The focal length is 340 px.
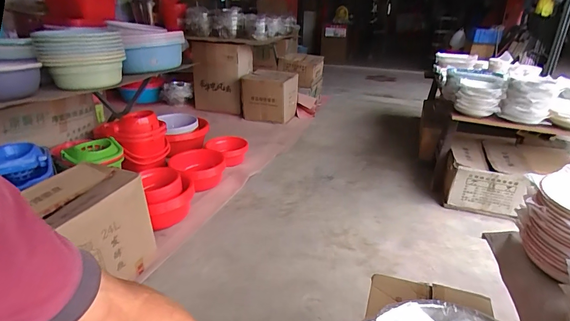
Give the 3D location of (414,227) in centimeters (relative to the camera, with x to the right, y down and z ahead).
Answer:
(68.1, 35.4, 174.8)

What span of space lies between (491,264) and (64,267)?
65.61 inches

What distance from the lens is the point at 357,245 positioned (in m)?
1.579

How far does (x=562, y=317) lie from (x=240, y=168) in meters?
1.844

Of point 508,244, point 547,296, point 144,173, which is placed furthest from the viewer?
point 144,173

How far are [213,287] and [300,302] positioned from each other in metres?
0.358

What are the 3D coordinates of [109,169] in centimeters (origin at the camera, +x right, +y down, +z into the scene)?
(-66.0, 3.5, 129.6)

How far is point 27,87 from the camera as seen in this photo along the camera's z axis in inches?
50.13

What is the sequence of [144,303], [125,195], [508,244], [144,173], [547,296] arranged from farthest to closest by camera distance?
[144,173]
[125,195]
[508,244]
[547,296]
[144,303]

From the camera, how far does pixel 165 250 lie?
1538mm

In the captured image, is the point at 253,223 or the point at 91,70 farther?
the point at 253,223

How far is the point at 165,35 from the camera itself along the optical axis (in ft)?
4.794

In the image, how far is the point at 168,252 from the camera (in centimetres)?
153.1

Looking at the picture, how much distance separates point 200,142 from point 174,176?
608 mm

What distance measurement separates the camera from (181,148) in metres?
2.196

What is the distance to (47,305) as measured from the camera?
0.867 feet

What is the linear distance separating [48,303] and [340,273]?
1.271 meters

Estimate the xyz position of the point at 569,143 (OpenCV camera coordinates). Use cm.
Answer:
(174.1, -10.6, 197.6)

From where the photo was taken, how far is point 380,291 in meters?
0.960

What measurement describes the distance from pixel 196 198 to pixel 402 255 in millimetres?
1120

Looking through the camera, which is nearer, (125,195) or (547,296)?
(547,296)

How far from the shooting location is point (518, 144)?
209.1 centimetres
